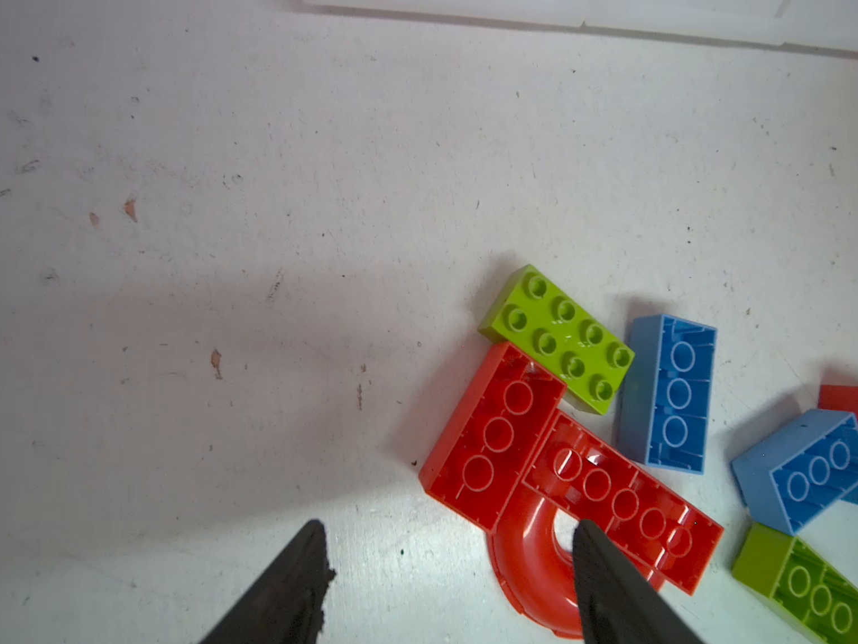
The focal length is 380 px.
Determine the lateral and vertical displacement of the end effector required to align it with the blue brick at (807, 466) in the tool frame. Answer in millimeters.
Right 180 mm, down 54 mm
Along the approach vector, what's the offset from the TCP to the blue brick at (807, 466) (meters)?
0.076 m
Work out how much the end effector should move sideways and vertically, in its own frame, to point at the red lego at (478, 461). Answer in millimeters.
Right 13 mm, down 23 mm
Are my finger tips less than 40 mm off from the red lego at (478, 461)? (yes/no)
No
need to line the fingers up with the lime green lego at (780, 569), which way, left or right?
Right
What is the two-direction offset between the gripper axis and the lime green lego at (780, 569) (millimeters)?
Right 157 mm, down 86 mm
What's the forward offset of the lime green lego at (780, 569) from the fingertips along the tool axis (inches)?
1.9 in
